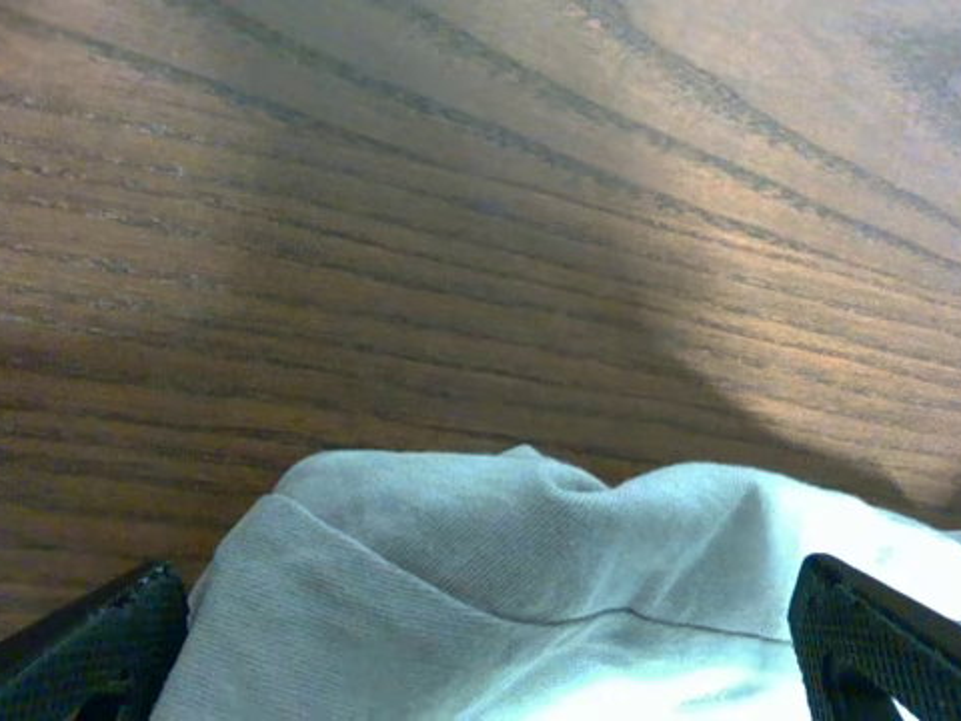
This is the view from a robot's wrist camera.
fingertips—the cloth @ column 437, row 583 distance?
I estimate 1.0 cm.
